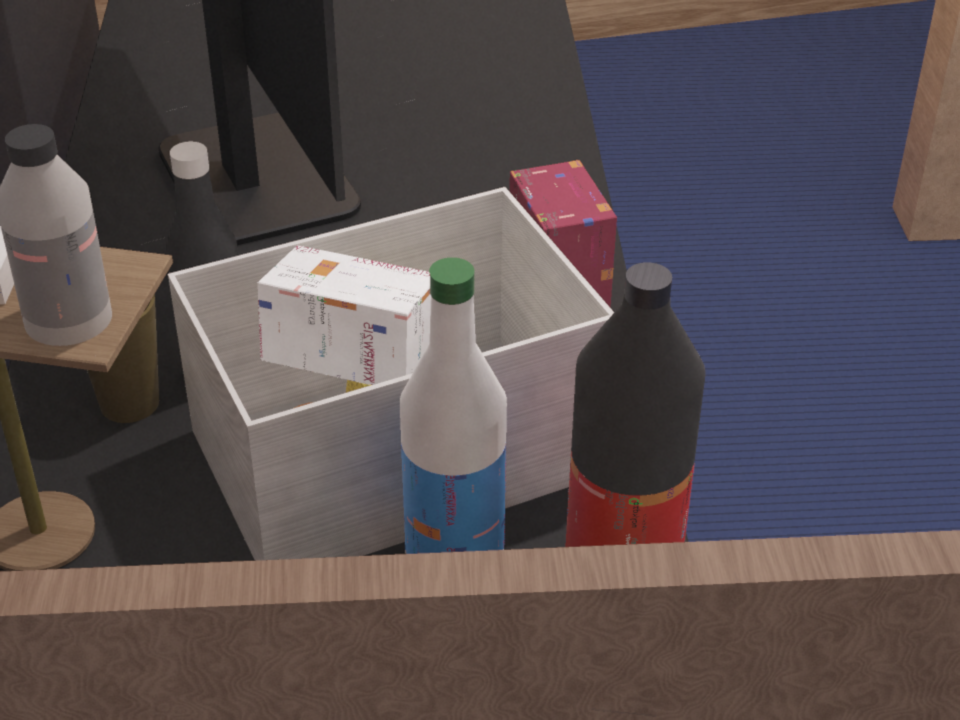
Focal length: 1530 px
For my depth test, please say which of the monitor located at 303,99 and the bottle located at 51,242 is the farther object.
monitor
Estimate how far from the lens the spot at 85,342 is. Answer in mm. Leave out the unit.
1033
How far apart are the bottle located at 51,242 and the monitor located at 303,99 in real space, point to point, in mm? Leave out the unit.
431
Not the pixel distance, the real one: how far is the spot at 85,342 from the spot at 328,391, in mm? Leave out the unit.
368
